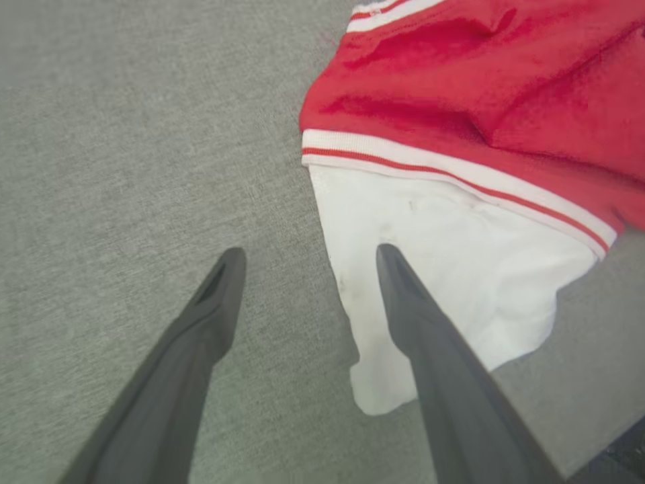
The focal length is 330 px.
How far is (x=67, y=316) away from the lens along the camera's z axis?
0.437 feet

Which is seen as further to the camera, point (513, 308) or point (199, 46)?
point (199, 46)

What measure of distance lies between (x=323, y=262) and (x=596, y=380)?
140mm

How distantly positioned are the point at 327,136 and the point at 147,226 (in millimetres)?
91

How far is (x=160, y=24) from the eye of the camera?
0.180 meters

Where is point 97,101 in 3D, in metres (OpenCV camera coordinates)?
(-0.114, -0.071, 0.161)

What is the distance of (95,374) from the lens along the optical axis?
0.130m

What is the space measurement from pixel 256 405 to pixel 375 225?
9.2 cm

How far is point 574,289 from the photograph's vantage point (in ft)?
0.517

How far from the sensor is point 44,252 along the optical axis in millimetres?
138

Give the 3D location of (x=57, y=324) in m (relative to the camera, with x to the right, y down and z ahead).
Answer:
(-0.108, 0.034, 0.132)

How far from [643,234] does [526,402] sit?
114mm

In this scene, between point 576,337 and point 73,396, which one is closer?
point 73,396

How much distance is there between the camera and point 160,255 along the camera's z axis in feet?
0.465

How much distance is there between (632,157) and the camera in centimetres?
15.3

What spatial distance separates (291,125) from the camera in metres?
0.164

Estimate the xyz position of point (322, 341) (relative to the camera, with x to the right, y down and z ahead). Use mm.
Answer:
(0, 42, 141)

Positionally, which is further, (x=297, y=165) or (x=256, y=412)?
(x=297, y=165)

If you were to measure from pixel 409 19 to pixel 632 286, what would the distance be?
0.179 m

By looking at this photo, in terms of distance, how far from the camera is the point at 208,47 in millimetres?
175

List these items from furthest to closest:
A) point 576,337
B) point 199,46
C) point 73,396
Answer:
1. point 199,46
2. point 576,337
3. point 73,396

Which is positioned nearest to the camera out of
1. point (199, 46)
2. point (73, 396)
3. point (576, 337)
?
point (73, 396)

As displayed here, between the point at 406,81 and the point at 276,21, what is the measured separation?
89 millimetres
